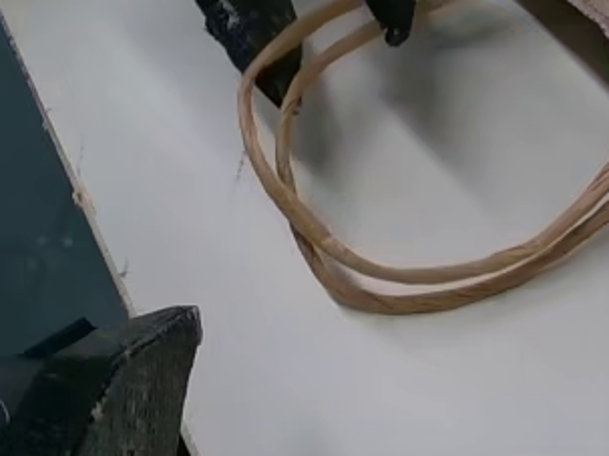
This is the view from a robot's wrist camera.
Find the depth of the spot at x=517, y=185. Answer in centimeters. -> approximately 19.5 centimeters
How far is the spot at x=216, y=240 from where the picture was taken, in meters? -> approximately 0.207 meters
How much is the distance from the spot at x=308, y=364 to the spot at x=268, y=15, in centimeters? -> approximately 8.8 centimeters
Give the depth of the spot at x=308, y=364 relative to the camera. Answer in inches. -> approximately 7.2 inches
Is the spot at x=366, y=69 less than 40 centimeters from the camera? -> yes
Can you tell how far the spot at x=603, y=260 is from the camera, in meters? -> approximately 0.179 meters
